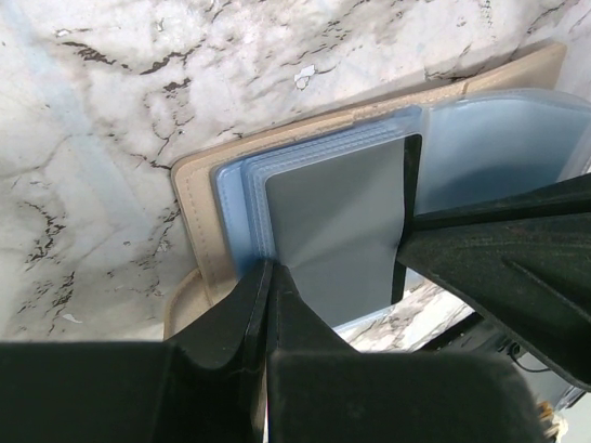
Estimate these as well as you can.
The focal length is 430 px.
Q1. Distance of point (202, 147) relative to point (523, 295), in centimeters? Just the number.
A1. 11.9

Q2. Estimate depth: point (30, 339). Give it in centimeters. Just the number.
A2. 12.7

Q3. From where this photo was taken, how far away is point (523, 295), in centimeters? Just the number.
A3. 14.8

Q4. Tell me how far into the scene point (420, 2) sits, measured from the camera. Give it in centimeters. Just the number.
A4. 12.9

